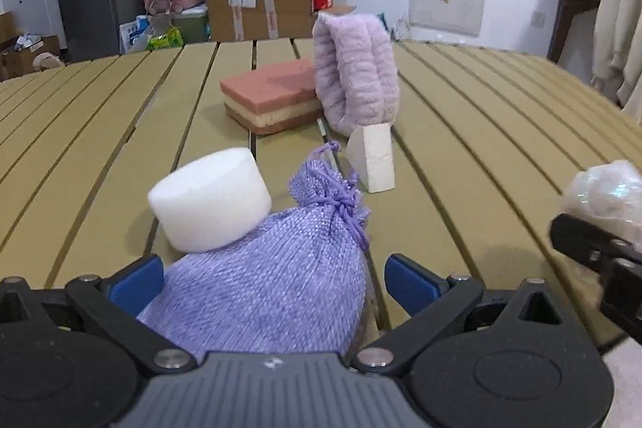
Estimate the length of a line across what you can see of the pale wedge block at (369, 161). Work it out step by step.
True size: about 4.4 cm
Opposite edges: (366, 125), (372, 193)
Apparent size = sqrt((372 - 366)^2 + (193 - 125)^2) = 68 px
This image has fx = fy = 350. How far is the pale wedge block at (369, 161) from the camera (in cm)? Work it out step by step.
Depth = focal length * true size / apparent size = 350 * 4.4 / 68 = 22.6 cm
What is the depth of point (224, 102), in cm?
31.4
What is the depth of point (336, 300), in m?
0.130
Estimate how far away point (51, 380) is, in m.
0.045
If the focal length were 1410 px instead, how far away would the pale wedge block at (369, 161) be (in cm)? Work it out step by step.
Depth = focal length * true size / apparent size = 1410 * 4.4 / 68 = 91.2 cm
